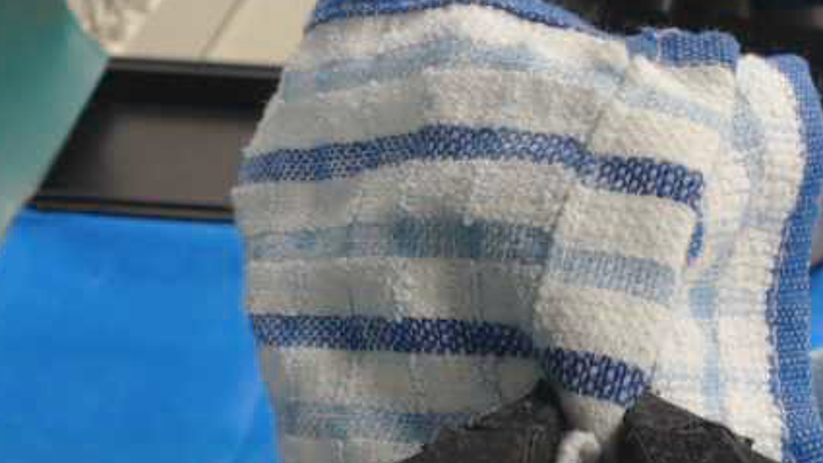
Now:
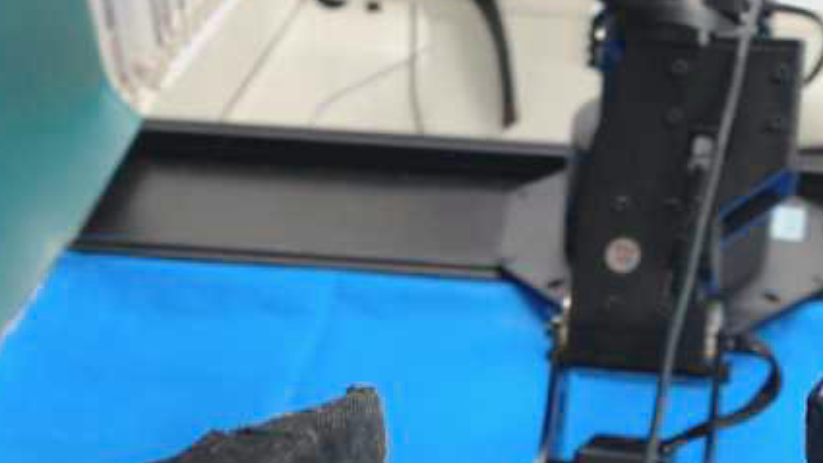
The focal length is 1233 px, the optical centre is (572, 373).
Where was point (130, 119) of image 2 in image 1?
[97, 59]
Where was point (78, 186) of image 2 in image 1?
[37, 136]
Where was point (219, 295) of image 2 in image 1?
[190, 258]
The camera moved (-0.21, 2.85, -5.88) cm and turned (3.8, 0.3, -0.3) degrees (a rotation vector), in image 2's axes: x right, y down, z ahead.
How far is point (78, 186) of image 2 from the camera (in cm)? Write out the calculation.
Match in image 1: (37, 136)
Lens distortion: small
Corrected for the turn = (37, 136) rotated by (-3.8, -0.3, 0.3) degrees = (36, 217)
Disparity in x = 36 - 78 = -42 px
Pixels from centre = 36 - 572 = -536 px
Depth = (focal length * move right - pixels from centre * move ahead) / disparity = (1233 * (-0.21) - (-536) * (-5.88)) / (-42) = (-258.93 - 3151.68) / (-42) = -3410.61 / (-42) = 81.2 cm
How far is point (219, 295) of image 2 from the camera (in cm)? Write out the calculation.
Match in image 1: (190, 258)
Lens distortion: small
Corrected for the turn = (190, 258) rotated by (-3.8, -0.3, 0.3) degrees = (185, 338)
Disparity in y = 338 - 295 = 43 px
Pixels from centre = 338 - 373 = -35 px
Depth = (focal length * move down - pixels from centre * move ahead) / disparity = (1233 * 2.85 - (-35) * (-5.88)) / 43 = (3514.05 - 205.8) / 43 = 3308.25 / 43 = 76.9 cm
